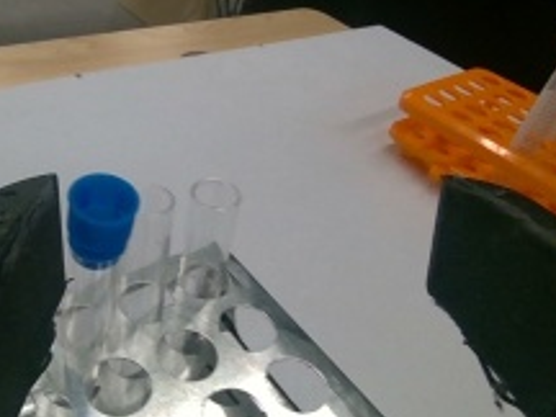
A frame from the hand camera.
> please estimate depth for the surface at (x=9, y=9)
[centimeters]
197.3 centimeters
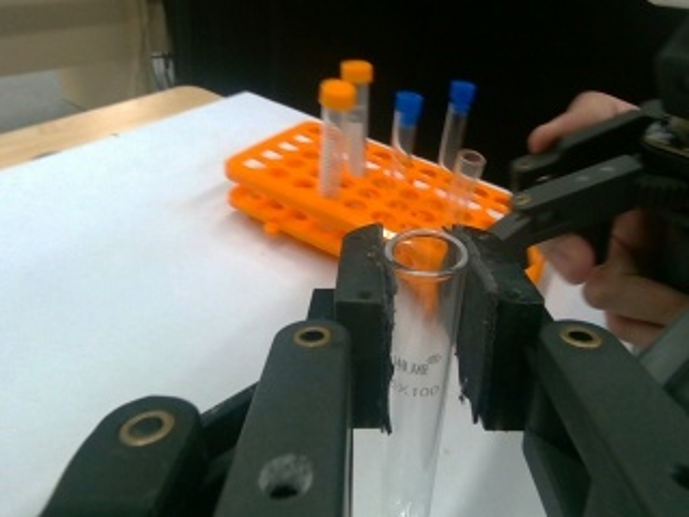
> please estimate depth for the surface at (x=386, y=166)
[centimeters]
38.8 centimeters
